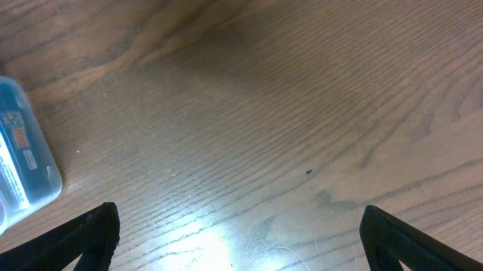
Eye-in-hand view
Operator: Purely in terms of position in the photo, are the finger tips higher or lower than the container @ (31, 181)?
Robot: lower
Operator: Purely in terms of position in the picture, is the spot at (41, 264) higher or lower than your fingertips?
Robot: lower
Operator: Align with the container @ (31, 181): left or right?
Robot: left
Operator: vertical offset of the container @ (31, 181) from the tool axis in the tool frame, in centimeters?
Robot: down by 3.9 cm
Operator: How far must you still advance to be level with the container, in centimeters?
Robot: 8.1 cm
